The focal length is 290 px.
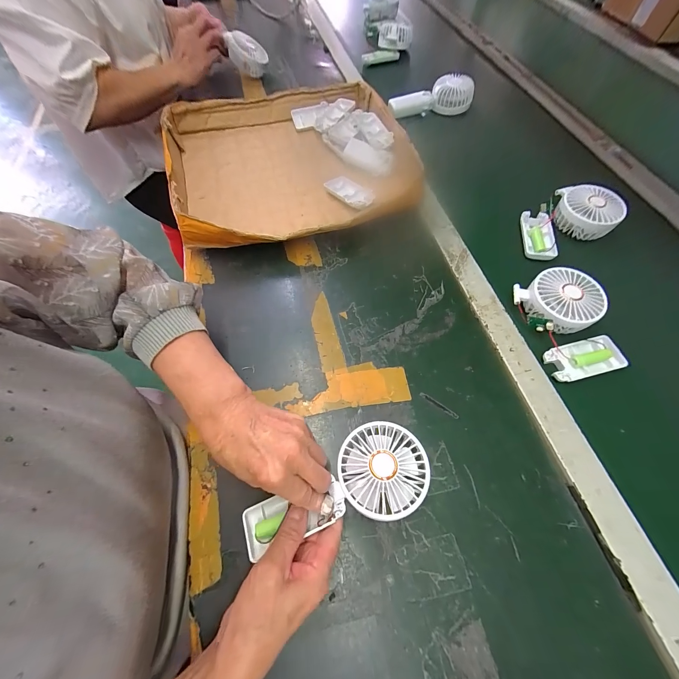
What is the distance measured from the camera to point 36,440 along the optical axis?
0.179 m

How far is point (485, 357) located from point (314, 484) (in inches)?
10.62

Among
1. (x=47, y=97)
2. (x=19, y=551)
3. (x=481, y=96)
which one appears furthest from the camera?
(x=481, y=96)

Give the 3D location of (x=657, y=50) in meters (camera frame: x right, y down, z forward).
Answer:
(0.824, -0.749, 0.741)

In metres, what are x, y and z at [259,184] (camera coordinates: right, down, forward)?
(-0.145, -0.281, 0.519)

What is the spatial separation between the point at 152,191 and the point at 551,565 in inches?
41.00

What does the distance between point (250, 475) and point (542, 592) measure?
299mm

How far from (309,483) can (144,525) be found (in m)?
0.134

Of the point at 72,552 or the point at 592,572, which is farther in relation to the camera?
the point at 592,572

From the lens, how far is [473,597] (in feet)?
0.885

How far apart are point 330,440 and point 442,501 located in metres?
0.135

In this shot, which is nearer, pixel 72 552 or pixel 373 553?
pixel 72 552

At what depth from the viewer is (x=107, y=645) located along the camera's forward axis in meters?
0.183

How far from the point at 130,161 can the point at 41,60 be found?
224 mm

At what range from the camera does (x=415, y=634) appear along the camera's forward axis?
0.257m

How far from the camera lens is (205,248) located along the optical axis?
43.1cm

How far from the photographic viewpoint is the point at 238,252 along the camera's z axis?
0.457 m

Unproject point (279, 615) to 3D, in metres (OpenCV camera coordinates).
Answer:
(-0.043, 0.201, 0.208)

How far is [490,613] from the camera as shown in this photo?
0.870 ft

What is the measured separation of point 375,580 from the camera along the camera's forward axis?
27.5 cm

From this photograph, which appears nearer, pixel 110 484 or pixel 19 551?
pixel 19 551

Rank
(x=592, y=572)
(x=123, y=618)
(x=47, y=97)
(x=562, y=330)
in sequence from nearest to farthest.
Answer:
(x=123, y=618) < (x=592, y=572) < (x=562, y=330) < (x=47, y=97)

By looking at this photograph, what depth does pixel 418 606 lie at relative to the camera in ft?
0.870
